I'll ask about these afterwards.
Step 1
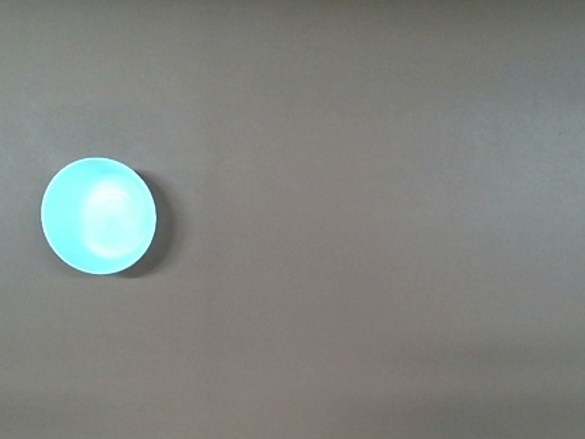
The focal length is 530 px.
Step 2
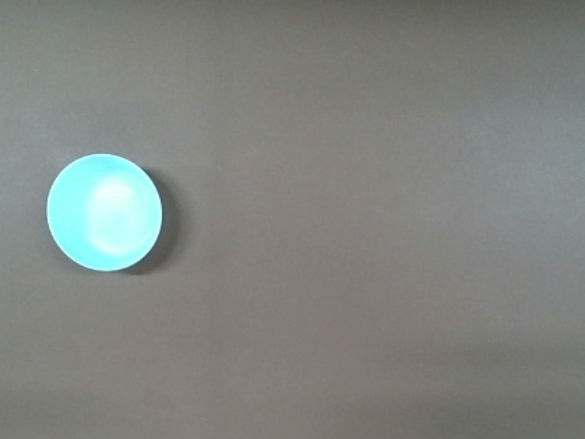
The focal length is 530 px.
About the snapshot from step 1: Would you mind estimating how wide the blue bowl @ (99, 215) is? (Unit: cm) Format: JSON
{"value_cm": 12.2}

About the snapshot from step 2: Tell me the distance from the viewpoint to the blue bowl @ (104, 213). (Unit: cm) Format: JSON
{"value_cm": 58.0}

